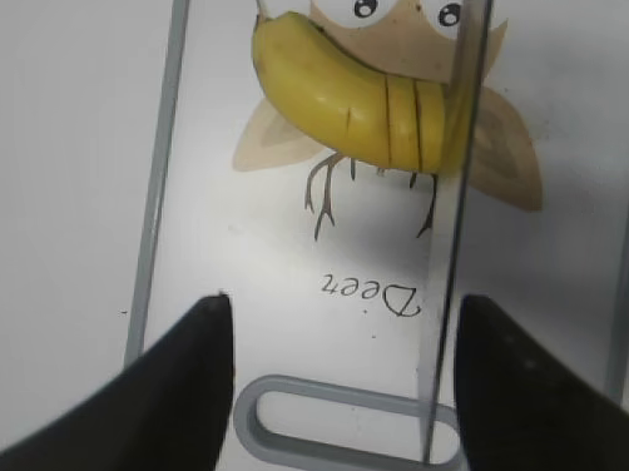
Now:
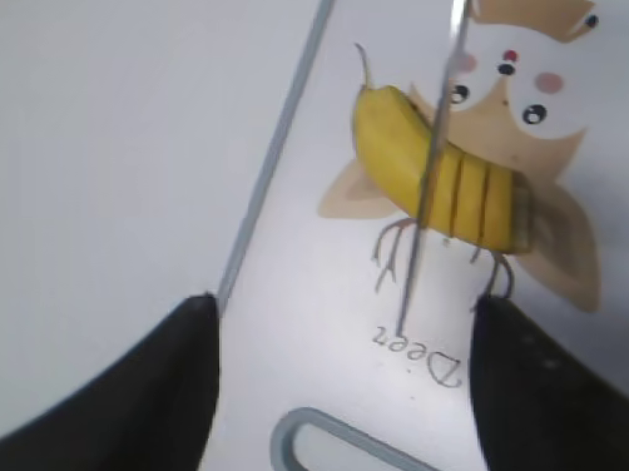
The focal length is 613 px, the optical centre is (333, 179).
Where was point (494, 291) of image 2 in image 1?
[437, 213]
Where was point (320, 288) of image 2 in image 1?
[254, 248]
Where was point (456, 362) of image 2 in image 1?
[413, 290]
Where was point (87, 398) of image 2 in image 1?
on the gripper
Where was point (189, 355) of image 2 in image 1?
on the gripper
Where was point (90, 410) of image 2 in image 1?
on the gripper
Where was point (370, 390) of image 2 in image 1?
[329, 340]
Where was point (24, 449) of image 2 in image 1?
on the gripper
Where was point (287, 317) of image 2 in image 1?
[224, 286]
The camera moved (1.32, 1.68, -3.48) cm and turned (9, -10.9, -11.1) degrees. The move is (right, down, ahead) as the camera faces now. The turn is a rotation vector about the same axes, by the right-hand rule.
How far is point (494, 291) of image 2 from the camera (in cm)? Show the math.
Match in image 1: (437, 213)
Lens distortion: small
Without the rotation = (437, 213) rotated by (-9, 10.9, 11.1) degrees = (547, 348)
Disparity in y = 348 - 291 = 57 px
Pixels from centre = 348 - 179 = 169 px
Depth = (focal length * move down - pixels from centre * move ahead) / disparity = (613 * 1.68 - 169 * (-3.48)) / 57 = (1029.84 - (-588.12)) / 57 = 1617.96 / 57 = 28.4 cm
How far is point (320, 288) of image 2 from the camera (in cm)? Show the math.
Match in image 1: (254, 248)
Lens distortion: small
Without the rotation = (254, 248) rotated by (-9, 10.9, 11.1) degrees = (348, 341)
Disparity in y = 341 - 288 = 53 px
Pixels from centre = 341 - 179 = 162 px
Depth = (focal length * move down - pixels from centre * move ahead) / disparity = (613 * 1.68 - 162 * (-3.48)) / 53 = (1029.84 - (-563.76)) / 53 = 1593.6 / 53 = 30.1 cm
